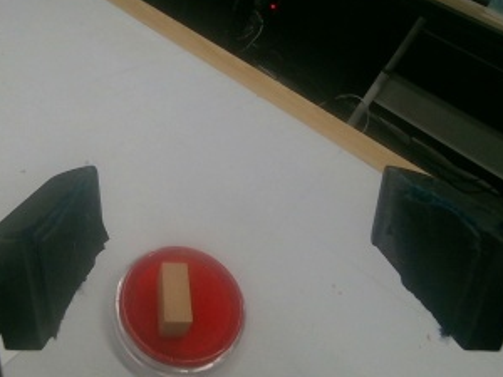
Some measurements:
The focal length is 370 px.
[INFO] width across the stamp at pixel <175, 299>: 1.6 centimetres
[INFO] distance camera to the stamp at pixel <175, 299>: 19.2 centimetres
